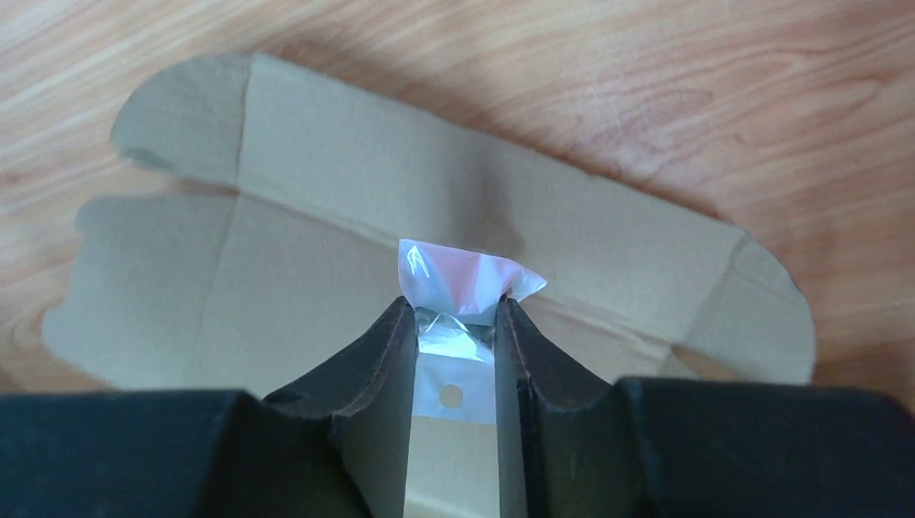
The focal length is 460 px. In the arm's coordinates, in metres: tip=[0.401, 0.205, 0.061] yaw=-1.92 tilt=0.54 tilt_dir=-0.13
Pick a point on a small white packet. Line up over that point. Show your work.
Small white packet: at (459, 380)
Where the gripper would land: (434, 312)
Offset right in the image: about 0.009 m
Offset up in the image: about -0.018 m
Image right, in the arm's axes = (cos(yaw), sin(yaw)) = (cos(-1.92), sin(-1.92)) = (-0.342, -0.940)
Image up, in the arm's axes = (-sin(yaw), cos(yaw)) = (0.940, -0.342)
Move = offset right * image right + offset up * image up = 0.009 * (-0.342, -0.940) + (-0.018) * (0.940, -0.342) = (-0.020, -0.002) m
New position = tip + move = (0.401, 0.205) + (-0.020, -0.002) = (0.381, 0.203) m
Length of the move = sqrt((-0.020)^2 + (-0.002)^2) = 0.02010 m
Lined up to begin with (within 0.02 m)? 0.02010 >= 0.02, so no
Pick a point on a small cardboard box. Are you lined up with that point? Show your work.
Small cardboard box: at (230, 285)
Where the gripper would land: (434, 312)
Offset right in the image: about -0.083 m
Offset up in the image: about -0.003 m
Image right, in the arm's axes = (cos(yaw), sin(yaw)) = (cos(-1.92), sin(-1.92)) = (-0.342, -0.940)
Image up, in the arm's axes = (-sin(yaw), cos(yaw)) = (0.940, -0.342)
Move = offset right * image right + offset up * image up = -0.083 * (-0.342, -0.940) + (-0.003) * (0.940, -0.342) = (0.026, 0.079) m
New position = tip + move = (0.401, 0.205) + (0.026, 0.079) = (0.427, 0.284) m
Length of the move = sqrt(0.026^2 + 0.079^2) = 0.083 m
Lined up (within 0.02 m)? 0.083 >= 0.02, so no
